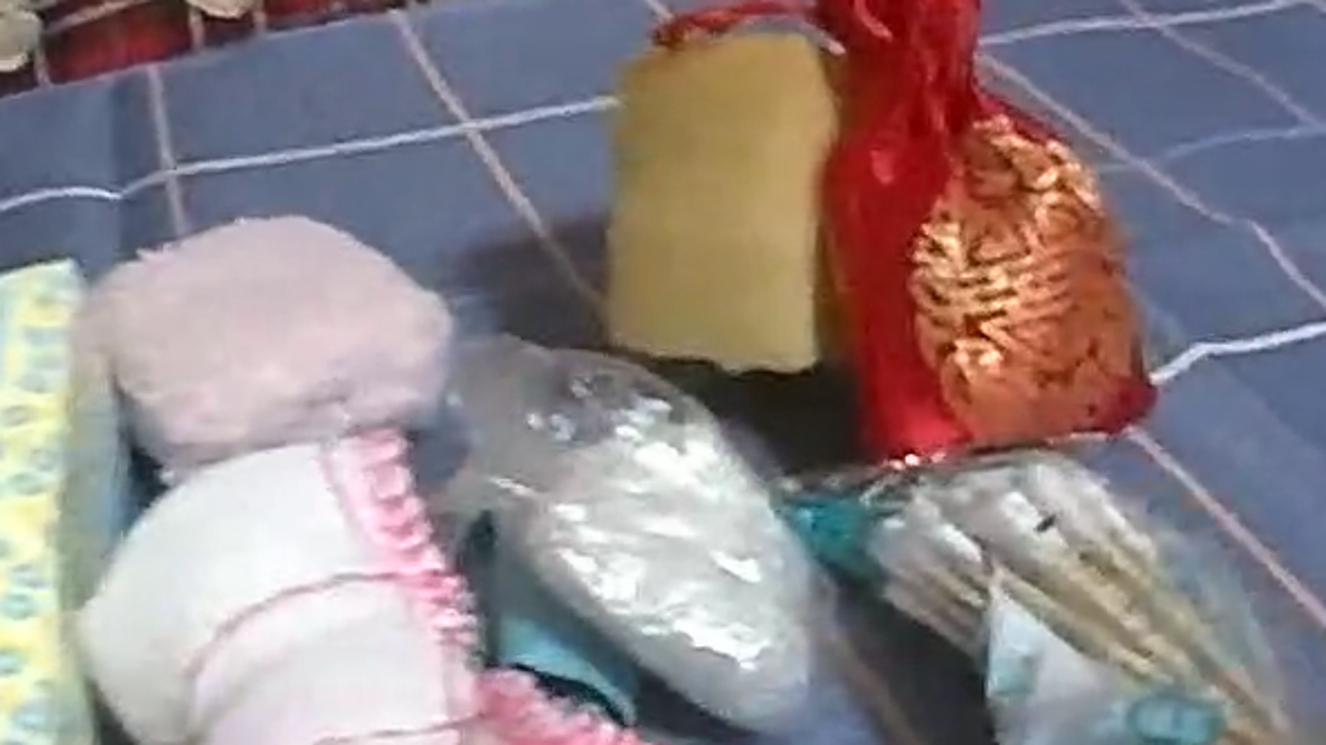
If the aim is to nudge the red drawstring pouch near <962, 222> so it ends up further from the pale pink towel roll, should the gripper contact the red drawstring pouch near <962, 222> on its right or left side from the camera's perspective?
left
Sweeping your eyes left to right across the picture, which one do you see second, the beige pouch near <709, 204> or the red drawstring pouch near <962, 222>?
the red drawstring pouch
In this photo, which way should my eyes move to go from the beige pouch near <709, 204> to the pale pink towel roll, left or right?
left
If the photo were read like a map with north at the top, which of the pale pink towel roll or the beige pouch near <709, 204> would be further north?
the beige pouch
